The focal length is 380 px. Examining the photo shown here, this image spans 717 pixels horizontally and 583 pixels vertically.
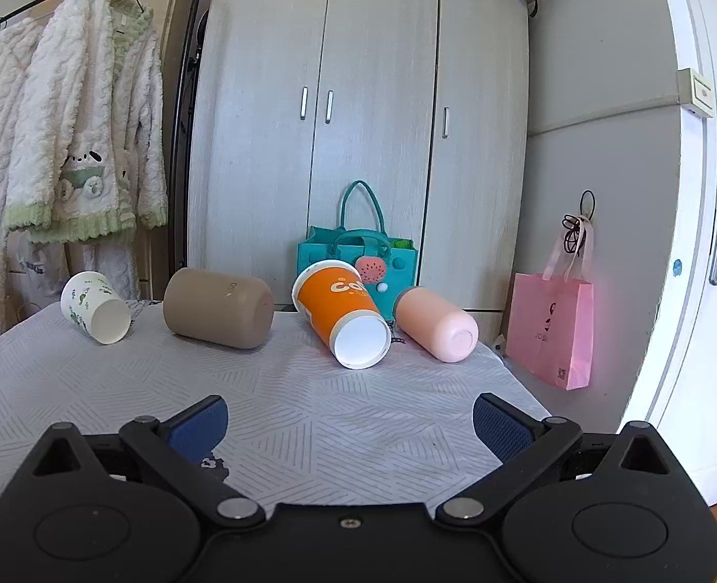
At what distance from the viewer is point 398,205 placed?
110.7 centimetres

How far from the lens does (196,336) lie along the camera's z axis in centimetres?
37.0

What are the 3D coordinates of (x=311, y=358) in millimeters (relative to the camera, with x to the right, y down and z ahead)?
(-47, 67, 375)

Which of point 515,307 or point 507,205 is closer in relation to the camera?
point 515,307

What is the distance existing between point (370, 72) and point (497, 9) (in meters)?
0.56

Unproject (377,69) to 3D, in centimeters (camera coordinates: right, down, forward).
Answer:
(5.9, -65.5, 98.6)

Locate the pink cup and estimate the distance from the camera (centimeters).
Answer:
[437,324], 39.0 centimeters

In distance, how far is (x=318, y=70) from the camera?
957mm

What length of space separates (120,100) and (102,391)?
0.80m

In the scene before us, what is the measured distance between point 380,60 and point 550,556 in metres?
1.19

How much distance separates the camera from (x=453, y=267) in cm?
119.4

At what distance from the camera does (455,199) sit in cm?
113.7

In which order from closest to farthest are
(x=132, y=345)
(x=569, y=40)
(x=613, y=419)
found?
(x=132, y=345) → (x=613, y=419) → (x=569, y=40)

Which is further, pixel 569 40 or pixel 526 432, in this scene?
pixel 569 40

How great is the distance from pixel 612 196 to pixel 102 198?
3.872ft

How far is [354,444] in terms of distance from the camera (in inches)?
9.85

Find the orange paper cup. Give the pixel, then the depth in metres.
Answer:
(342, 313), 0.362 metres

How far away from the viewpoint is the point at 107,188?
67.8 cm

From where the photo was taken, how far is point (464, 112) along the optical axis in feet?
3.50
